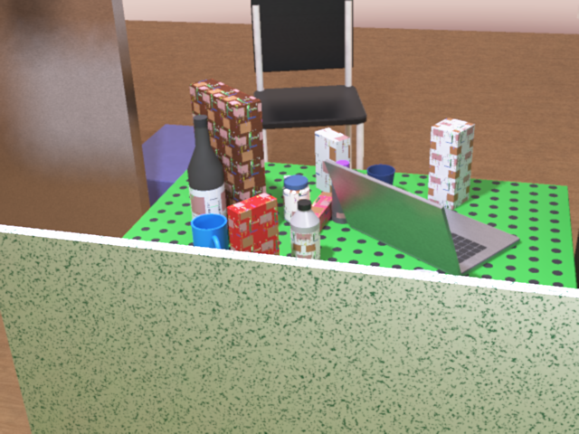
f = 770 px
1. What's the distance between the laptop at (416, 223) and the box at (450, 163)? Tell me briefly.
Taking depth into account, the laptop at (416, 223) and the box at (450, 163) are 0.31 meters apart.
2. depth check: the laptop at (416, 223) beyond the spot at pixel (479, 210)? True or false?
False.
3. Where along the depth axis is the jar at (293, 193), counting from the camera? Tell me briefly.
From where the picture was taken, the jar at (293, 193) is about 1.75 meters away.
4. is the camera less than 0.9 meters away from the box at (450, 163)
True or false?
False.
